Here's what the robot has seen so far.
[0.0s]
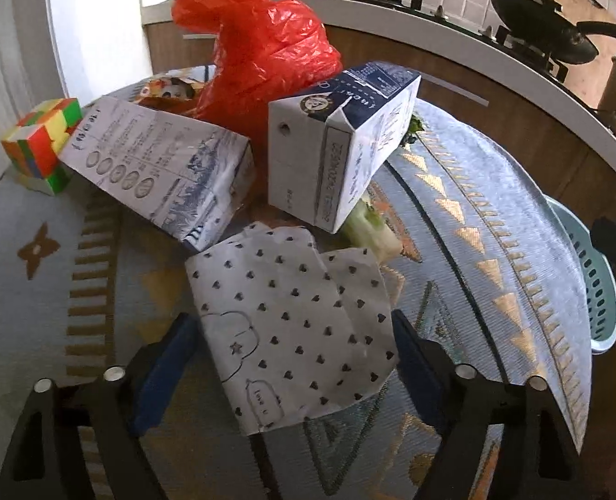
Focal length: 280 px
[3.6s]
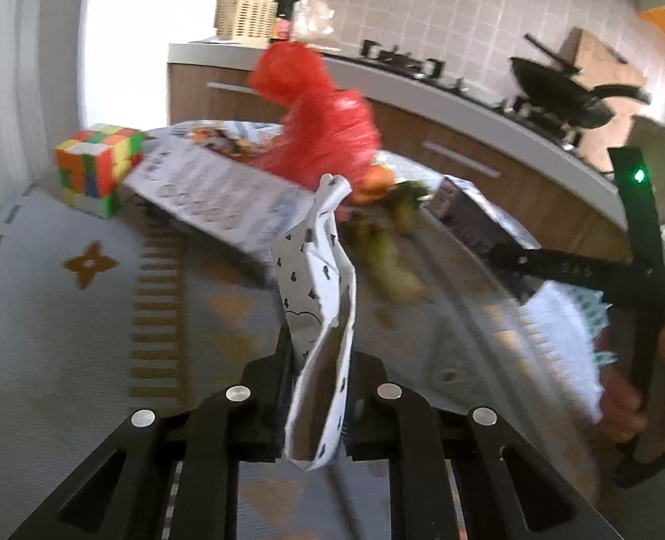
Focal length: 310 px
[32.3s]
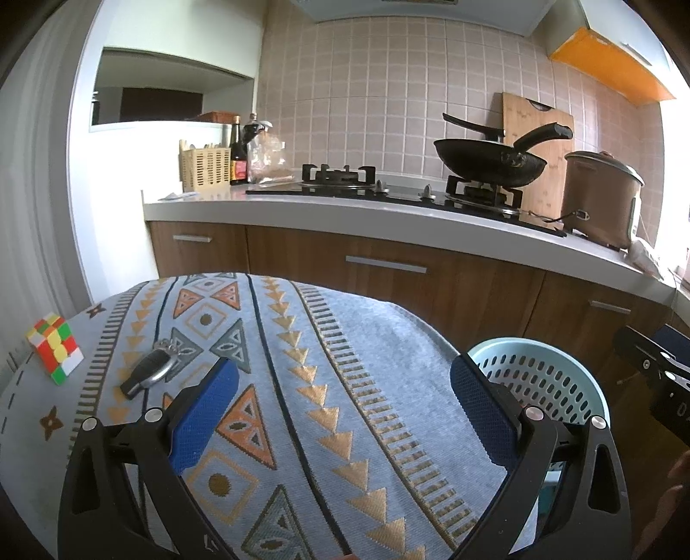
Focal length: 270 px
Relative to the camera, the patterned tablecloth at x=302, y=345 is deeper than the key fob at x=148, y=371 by 7.9 centimetres.
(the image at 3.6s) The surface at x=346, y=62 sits 46.2 centimetres from the camera.
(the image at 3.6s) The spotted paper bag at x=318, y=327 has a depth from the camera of 9.6 centimetres.
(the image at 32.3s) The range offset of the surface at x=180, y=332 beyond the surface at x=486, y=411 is 18.8 centimetres.
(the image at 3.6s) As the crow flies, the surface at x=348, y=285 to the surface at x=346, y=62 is 51.5 centimetres.
